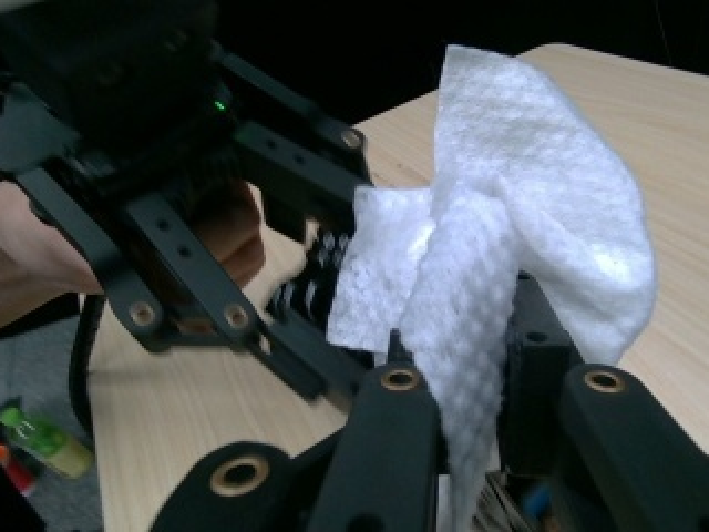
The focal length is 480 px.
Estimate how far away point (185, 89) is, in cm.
13.6
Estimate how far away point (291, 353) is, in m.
0.128
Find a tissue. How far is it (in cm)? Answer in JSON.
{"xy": [510, 233], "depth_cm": 9.0}
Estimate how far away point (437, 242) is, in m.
0.089
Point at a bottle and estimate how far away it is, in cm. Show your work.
Location: (40, 442)
Opposite edges: (1, 413), (88, 470)
Apparent size = sqrt((88 - 1)^2 + (470 - 413)^2) = 104 px
Real size ≈ 19.5 cm
Distance = focal length * real size / apparent size = 480 * 19.5 / 104 = 90.0 cm
